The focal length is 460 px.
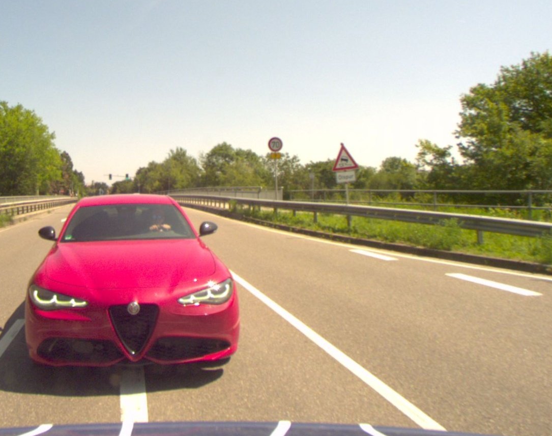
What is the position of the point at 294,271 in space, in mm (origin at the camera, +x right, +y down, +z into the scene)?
(176, 999, 9282)

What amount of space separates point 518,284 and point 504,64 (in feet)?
103

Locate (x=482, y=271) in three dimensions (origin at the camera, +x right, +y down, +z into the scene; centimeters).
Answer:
(335, 92, 990)

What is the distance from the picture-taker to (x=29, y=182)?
59.6 meters

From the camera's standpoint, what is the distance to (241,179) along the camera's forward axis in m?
68.2

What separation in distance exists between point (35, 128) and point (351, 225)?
54.1 metres

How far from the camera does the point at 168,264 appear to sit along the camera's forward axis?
425 cm

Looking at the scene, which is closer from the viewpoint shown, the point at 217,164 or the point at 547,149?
the point at 547,149

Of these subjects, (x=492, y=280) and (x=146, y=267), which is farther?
(x=492, y=280)

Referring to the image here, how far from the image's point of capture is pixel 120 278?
3.71 m

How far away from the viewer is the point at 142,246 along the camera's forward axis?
5.46m

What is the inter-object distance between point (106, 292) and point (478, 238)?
30.4 feet

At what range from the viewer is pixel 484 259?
10381 millimetres

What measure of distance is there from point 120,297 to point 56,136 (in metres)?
74.1

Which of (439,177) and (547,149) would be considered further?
(439,177)

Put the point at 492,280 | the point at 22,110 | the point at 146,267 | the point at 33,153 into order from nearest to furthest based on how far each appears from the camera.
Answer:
the point at 146,267, the point at 492,280, the point at 33,153, the point at 22,110

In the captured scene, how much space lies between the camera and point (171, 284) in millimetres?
3798

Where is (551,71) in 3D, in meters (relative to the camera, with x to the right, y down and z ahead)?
(14.33, -8.32, 31.73)

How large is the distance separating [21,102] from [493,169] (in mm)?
63693

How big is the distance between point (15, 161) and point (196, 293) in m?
64.4

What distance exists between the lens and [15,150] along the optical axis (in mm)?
53556

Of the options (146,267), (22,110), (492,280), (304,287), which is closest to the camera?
(146,267)

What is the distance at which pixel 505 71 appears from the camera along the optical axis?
33.0 m
